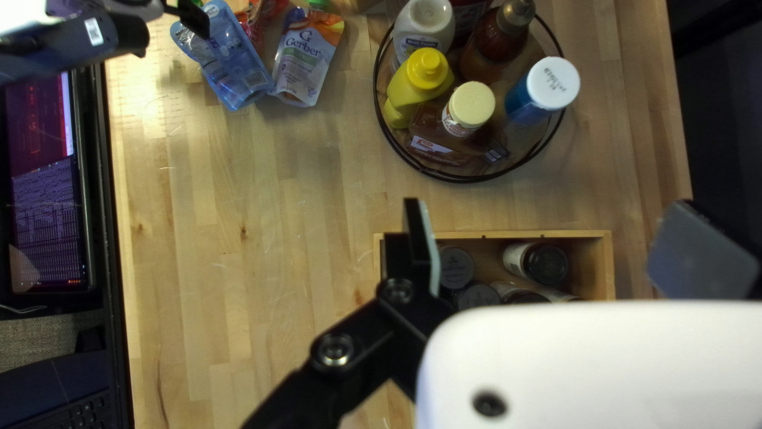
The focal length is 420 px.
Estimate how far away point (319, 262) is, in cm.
54.7
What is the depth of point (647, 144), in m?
0.56
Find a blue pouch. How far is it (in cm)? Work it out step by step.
Location: (239, 79)
Edge pixels: (201, 69), (249, 40)
Size in pixels = sqrt((249 - 201)^2 + (69 - 40)^2) = 56 px
Physical size: about 6.9 cm
Distance = focal length * physical size / size in pixels = 420 * 6.9 / 56 = 51.8 cm
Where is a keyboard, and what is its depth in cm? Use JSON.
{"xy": [88, 411], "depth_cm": 70.7}
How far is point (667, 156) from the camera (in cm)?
56.0
